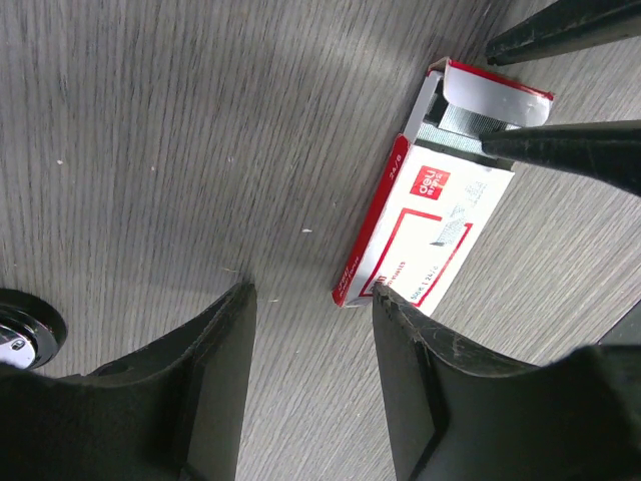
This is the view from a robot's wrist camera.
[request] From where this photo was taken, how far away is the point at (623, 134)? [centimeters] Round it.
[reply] Somewhere near 7 cm.
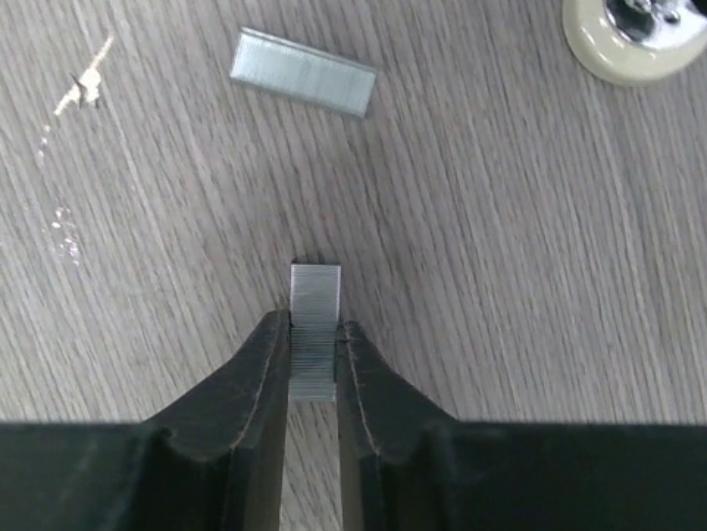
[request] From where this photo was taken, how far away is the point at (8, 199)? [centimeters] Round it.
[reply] Somewhere near 14 cm.
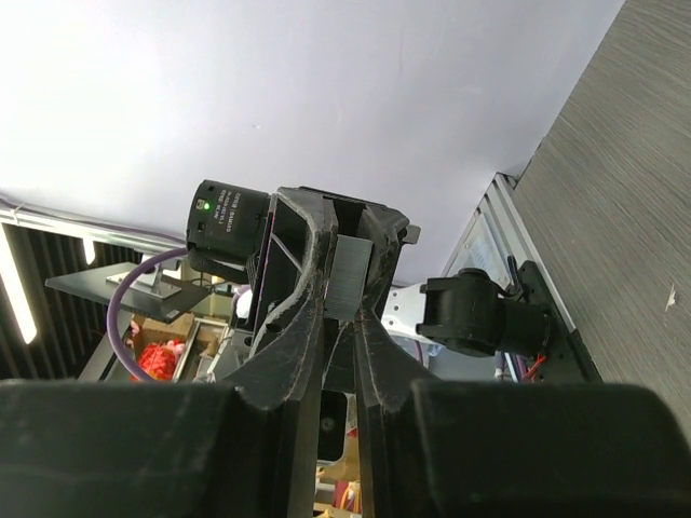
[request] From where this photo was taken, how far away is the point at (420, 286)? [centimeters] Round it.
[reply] Somewhere near 48 cm.
